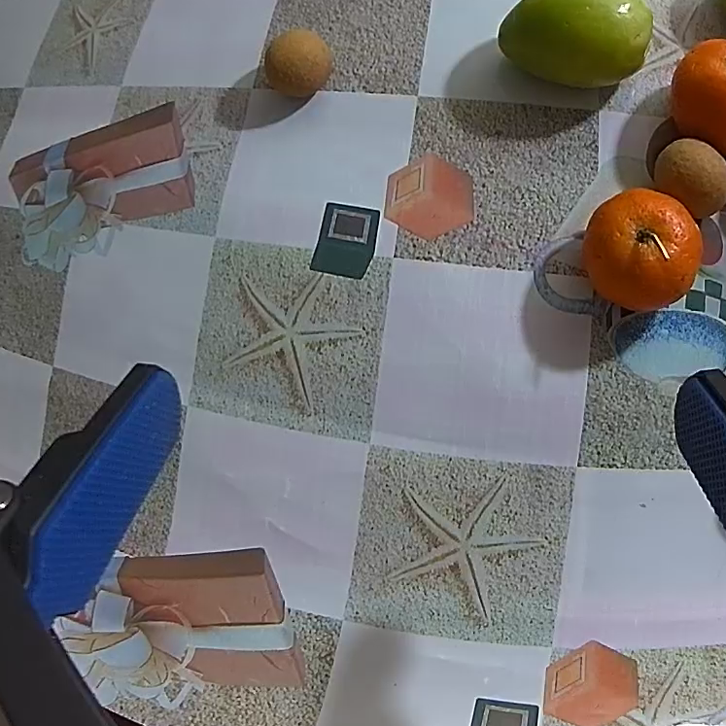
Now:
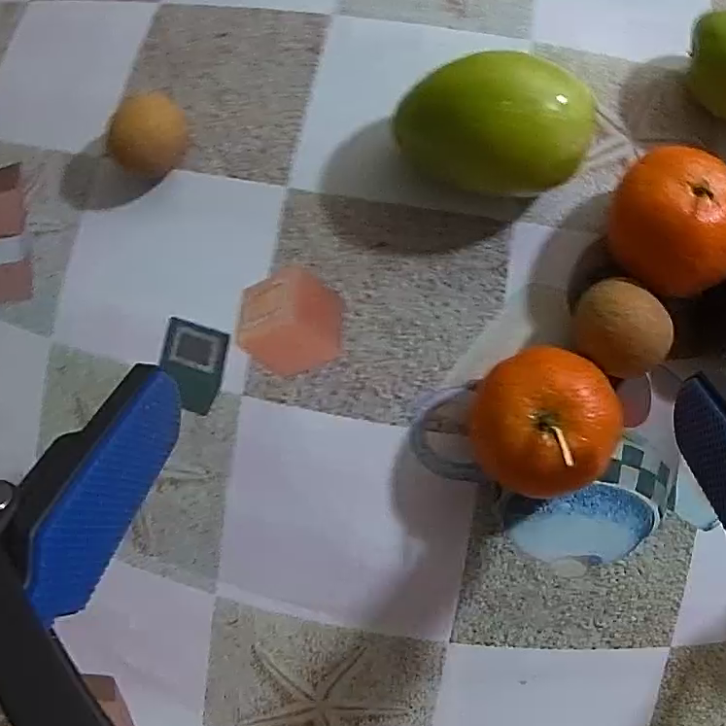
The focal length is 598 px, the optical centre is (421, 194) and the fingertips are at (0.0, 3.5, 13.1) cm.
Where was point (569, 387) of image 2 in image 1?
[658, 209]
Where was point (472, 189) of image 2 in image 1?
[565, 82]
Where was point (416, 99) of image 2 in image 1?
[514, 16]
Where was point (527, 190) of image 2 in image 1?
[607, 78]
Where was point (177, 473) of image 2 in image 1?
[335, 334]
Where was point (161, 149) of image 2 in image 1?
[315, 68]
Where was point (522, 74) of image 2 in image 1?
out of view
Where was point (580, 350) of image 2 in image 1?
[662, 190]
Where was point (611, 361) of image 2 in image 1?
[688, 197]
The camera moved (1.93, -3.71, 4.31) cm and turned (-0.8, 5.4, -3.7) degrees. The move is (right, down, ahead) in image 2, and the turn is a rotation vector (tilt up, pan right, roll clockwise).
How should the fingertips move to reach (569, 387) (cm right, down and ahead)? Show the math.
Match in image 1: (658, 209)
Lens distortion: small
Without the rotation = (658, 209) rotated by (0.8, -5.4, 3.7) degrees = (594, 213)
Shift in y = 213 − 387 = -174 px
Pixels from centre = 213 − 194 = 19 px
Depth = (focal length × move down − pixels from centre × move ahead) / shift = (598 × (-3.71) − 19 × 4.31) / (-174) = (-2218.58 − 81.89) / (-174) = -2300.47 / (-174) = 13.2 cm
Right of the camera ≈ 3.5 cm
Down from the camera ≈ 4.5 cm
From the fingertips = (right, down, depth) − fingertips = (3.5, 4.5, 13.2) − (0.0, 3.5, 13.1) = (3.5, 1.0, 0.1) cm
Between the fingers? maybe
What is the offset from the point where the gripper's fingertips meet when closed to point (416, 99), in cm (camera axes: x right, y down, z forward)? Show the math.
Match in image 1: (514, 16)
Lens distortion: too large to triangulate
Estimated depth ≈ 15.2 cm
Right of the camera = (x − centre x) × depth / focal length = (416 − 421) × 15.2 / 598 = -0.1 cm
Down from the camera = (y − centre y) × depth / focal length = (99 − 194) × 15.2 / 598 = -2.4 cm
From the fingertips = (right, down, depth) − fingertips = (-0.1, -2.4, 15.2) − (0.0, 3.5, 13.1) = (-0.1, -5.9, 2.1) cm
Between the fingers? no
